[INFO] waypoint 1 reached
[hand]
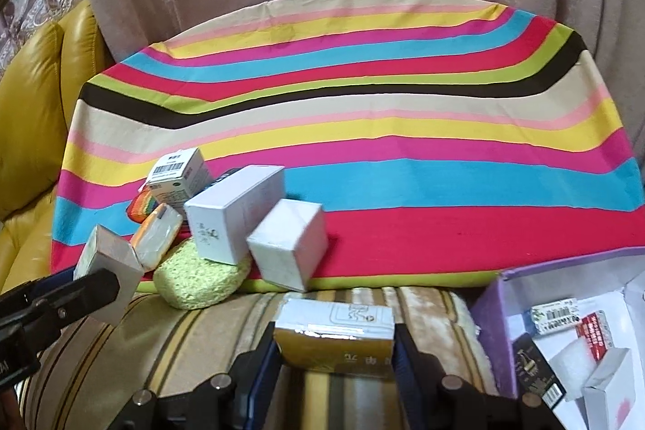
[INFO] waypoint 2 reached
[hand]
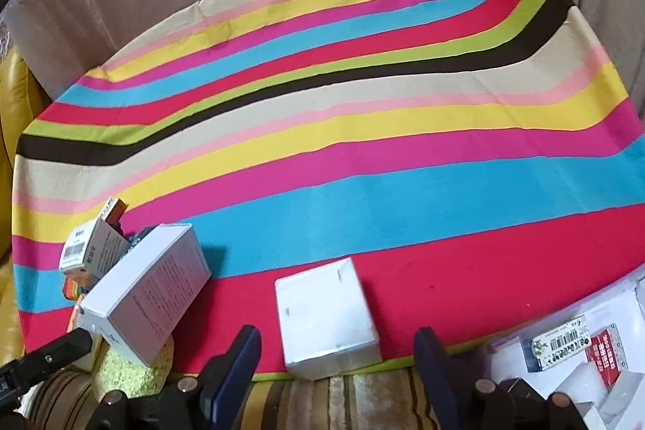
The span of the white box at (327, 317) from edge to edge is 4.3 cm.
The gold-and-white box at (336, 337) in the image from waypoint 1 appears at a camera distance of 9.7 cm.
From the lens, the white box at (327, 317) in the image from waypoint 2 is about 12.8 cm away.
